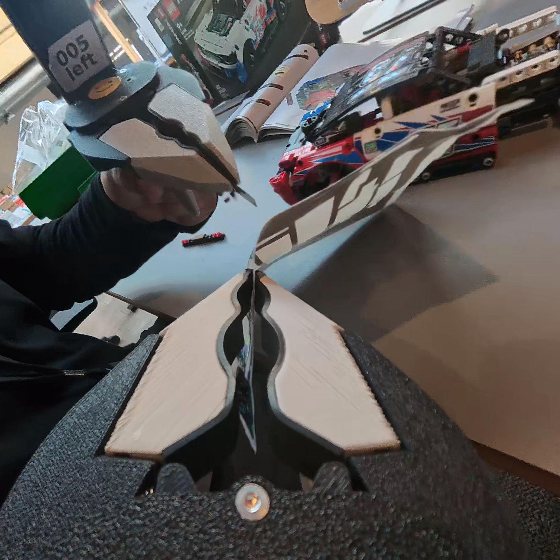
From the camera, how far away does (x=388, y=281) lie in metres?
0.224

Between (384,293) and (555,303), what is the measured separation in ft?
0.278

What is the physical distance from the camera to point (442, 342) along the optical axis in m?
0.178

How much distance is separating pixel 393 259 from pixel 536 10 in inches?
12.70

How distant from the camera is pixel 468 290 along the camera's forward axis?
0.191 meters

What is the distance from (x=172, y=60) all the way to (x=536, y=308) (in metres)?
3.629

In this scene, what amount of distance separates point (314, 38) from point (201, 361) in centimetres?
78.0

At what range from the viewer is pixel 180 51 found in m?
0.884

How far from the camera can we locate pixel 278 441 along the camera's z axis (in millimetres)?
72

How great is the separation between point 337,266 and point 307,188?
0.356 feet

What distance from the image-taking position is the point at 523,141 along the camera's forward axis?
0.809ft

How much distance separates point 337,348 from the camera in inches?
3.56

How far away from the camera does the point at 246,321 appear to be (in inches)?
5.52

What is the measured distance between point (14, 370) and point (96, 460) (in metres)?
0.246

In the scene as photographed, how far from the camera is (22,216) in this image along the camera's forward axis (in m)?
2.595

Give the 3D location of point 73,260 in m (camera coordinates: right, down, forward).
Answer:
(-0.248, -0.021, 0.351)

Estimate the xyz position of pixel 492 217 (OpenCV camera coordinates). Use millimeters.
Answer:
(136, -38, 216)

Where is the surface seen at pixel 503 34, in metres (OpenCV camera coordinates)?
(0.161, -0.176, 0.257)
